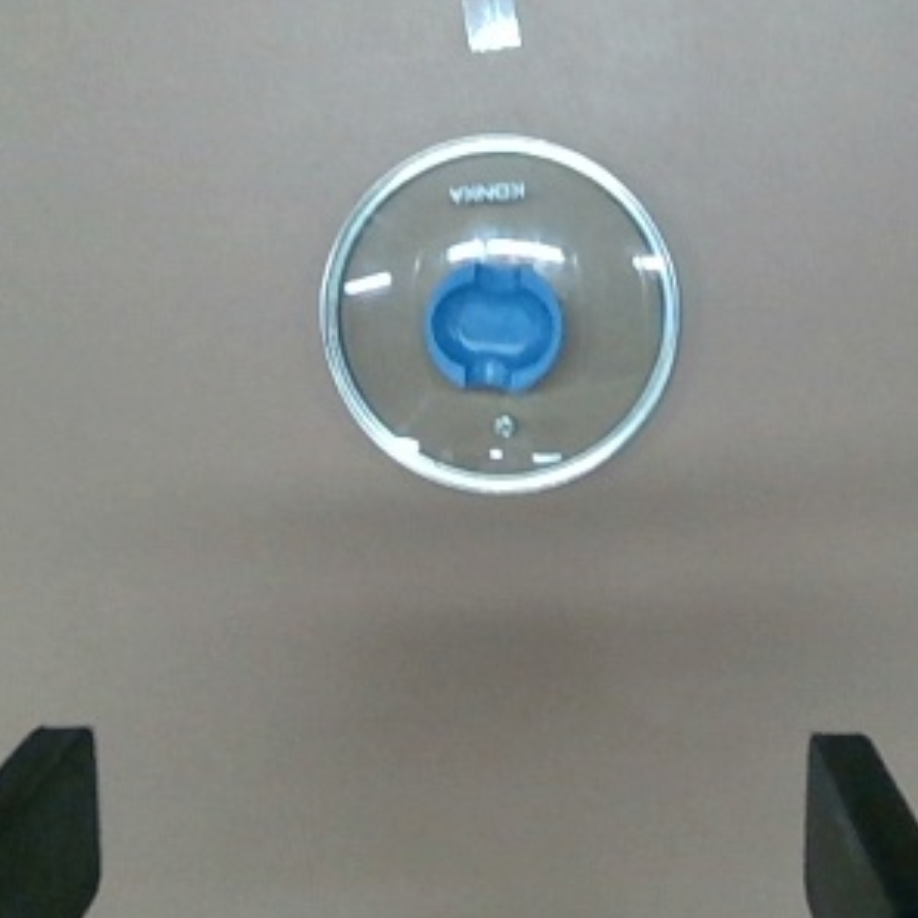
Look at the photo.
the blue knob grasp width	6.2 cm
camera depth of the blue knob	54.4 cm
